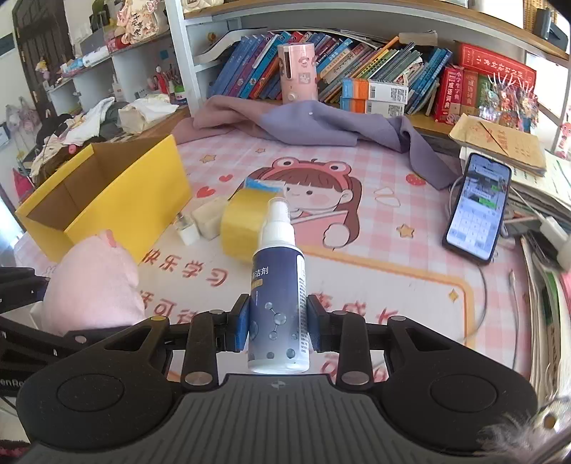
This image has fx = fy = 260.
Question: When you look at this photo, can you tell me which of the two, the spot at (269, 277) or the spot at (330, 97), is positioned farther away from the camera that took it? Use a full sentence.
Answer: In terms of distance to the camera, between the spot at (269, 277) and the spot at (330, 97) the larger belongs to the spot at (330, 97).

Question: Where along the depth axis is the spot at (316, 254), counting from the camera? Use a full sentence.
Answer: The spot at (316, 254) sits 0.318 m from the camera.

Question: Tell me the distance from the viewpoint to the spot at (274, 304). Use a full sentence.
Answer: The range from the camera to the spot at (274, 304) is 0.124 m.

